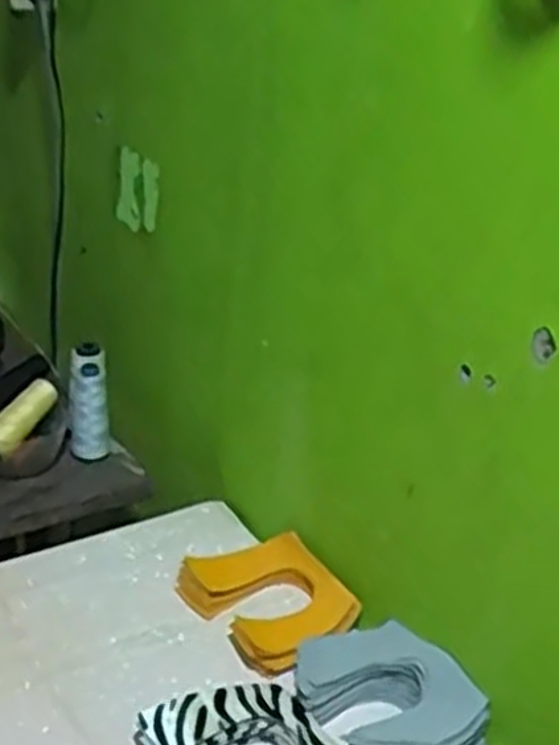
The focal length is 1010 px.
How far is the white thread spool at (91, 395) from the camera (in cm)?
118.0
